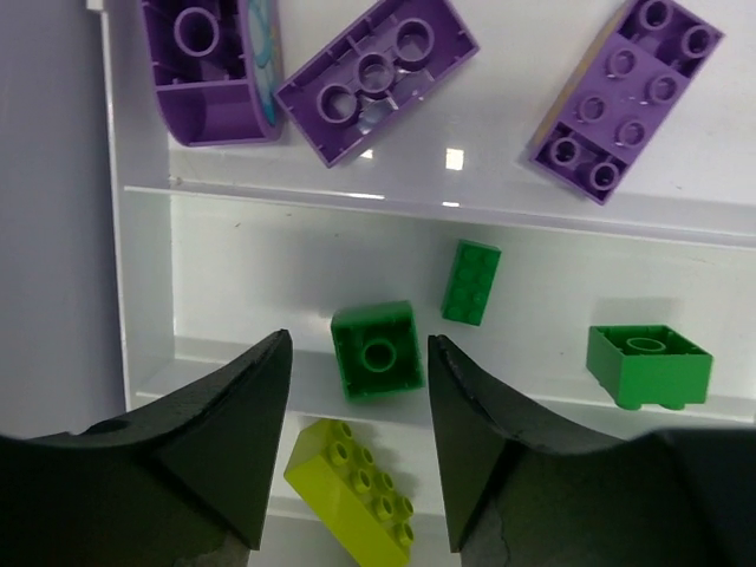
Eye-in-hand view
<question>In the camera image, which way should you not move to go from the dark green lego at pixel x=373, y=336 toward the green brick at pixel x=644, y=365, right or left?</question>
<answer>left</answer>
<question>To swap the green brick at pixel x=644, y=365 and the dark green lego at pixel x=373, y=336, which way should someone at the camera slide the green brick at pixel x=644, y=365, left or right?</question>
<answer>left</answer>
